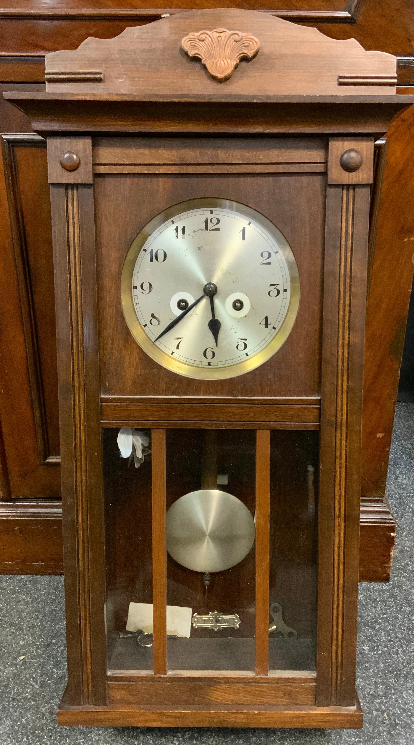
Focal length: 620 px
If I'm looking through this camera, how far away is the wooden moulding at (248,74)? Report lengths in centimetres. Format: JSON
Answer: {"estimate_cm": 63.3}
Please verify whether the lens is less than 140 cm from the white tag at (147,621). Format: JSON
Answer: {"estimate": true}
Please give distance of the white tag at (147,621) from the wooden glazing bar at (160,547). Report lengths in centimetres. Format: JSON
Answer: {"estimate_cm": 9.2}
